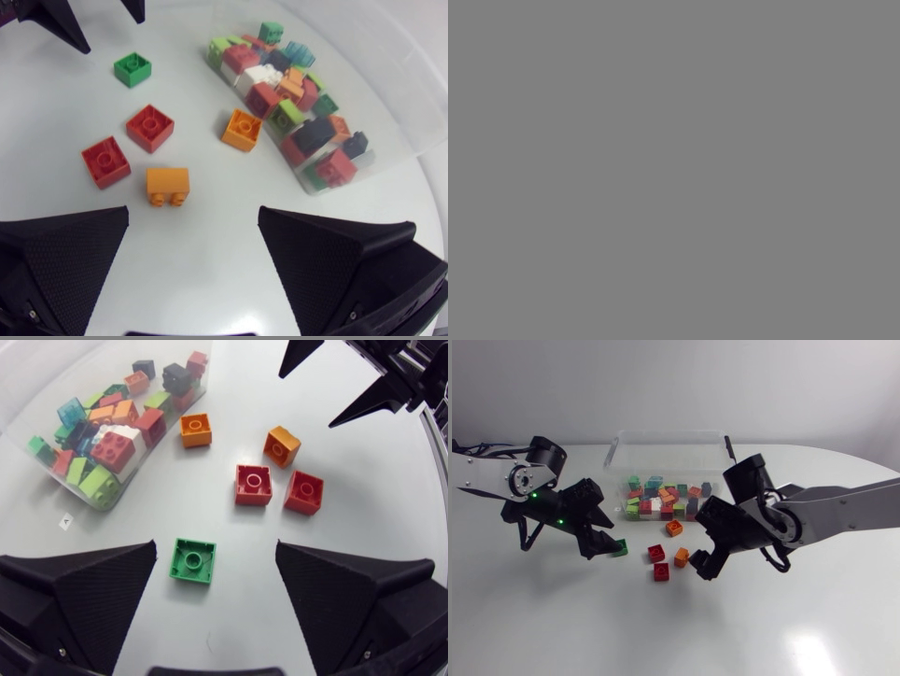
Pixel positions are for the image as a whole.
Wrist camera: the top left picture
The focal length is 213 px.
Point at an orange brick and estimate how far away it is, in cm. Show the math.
Position in the image: (167, 185)
Edge pixels: (145, 187), (188, 187)
Size in pixels = 188 - 145 = 43 px
True size ≈ 3.1 cm
Distance = focal length * true size / size in pixels = 213 * 3.1 / 43 = 15.4 cm
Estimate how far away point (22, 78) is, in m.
0.209
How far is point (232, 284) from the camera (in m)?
0.155
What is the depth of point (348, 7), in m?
0.171
